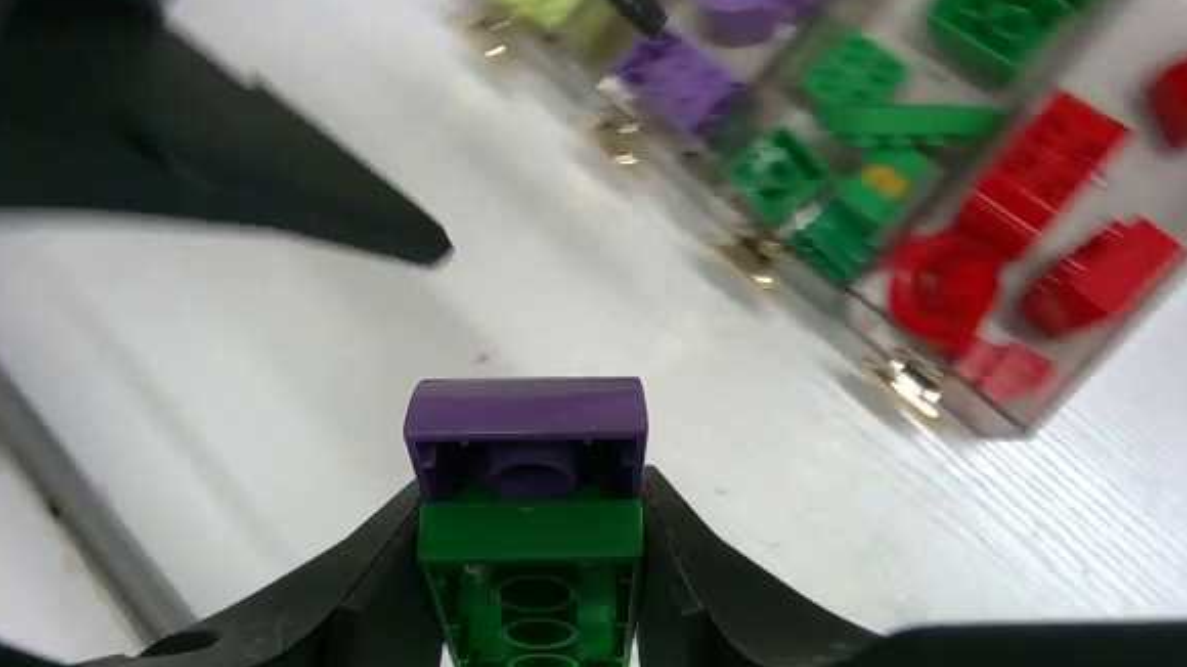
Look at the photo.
<question>For a 4 cm opening, is the purple lego at (510, 438) narrow enough?</question>
<answer>yes</answer>
<question>Which one is deeper in the image, the purple brick at (682, 84) or the purple lego at (510, 438)?</question>
<answer>purple brick</answer>
<question>please estimate depth for the green lego at (991, 17)
[cm] No need to be exact. Just the number.</question>
<answer>32</answer>
<question>Need to know how long the purple lego at (510, 438) is before moving on. [cm] No need to be exact. Just the number.</question>
<answer>3</answer>
<question>Using depth, how far is the purple brick at (682, 84) from the green lego at (991, 17) in cm? No need to be exact. Just the number.</question>
<answer>13</answer>
